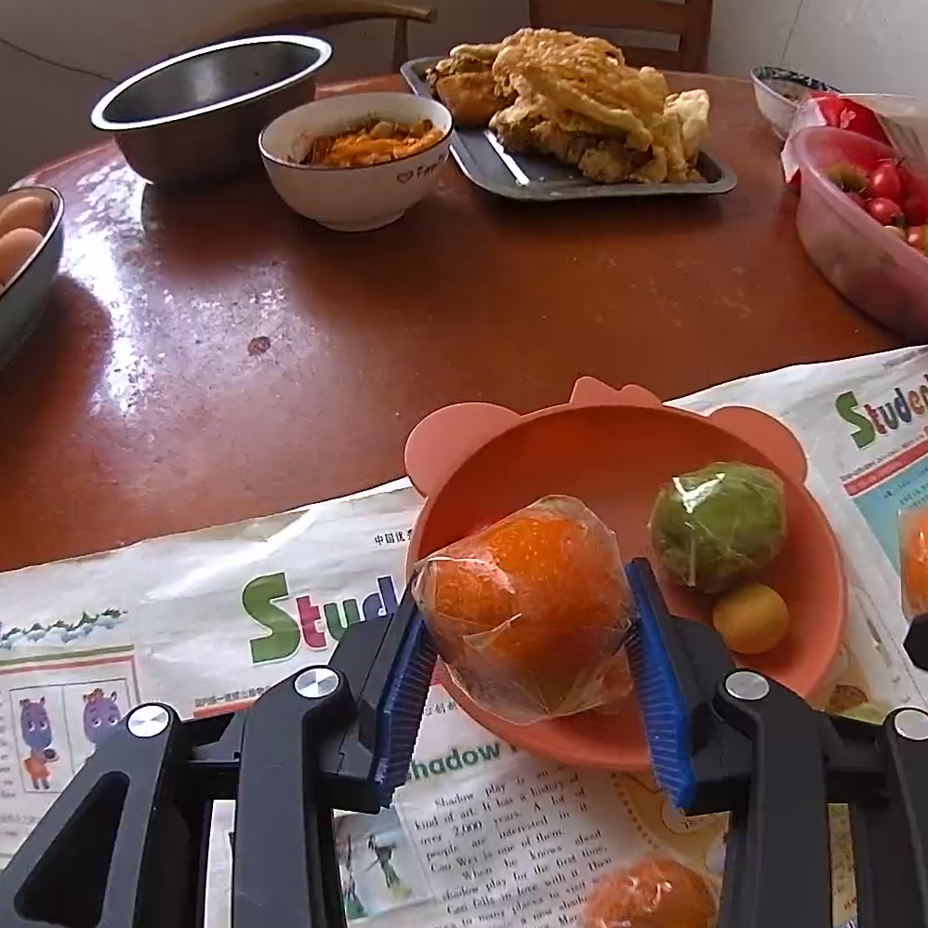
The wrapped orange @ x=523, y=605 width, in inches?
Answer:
About 1.4 in.
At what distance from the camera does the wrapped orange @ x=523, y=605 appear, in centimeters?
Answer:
About 9.0 cm.
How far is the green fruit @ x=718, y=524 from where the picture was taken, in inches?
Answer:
About 7.1 in.
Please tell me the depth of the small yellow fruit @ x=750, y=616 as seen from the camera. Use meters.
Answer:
About 0.181 m.
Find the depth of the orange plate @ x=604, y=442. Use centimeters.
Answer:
About 22.3 cm.
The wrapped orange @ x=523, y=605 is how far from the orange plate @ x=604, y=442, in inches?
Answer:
About 5.5 in.
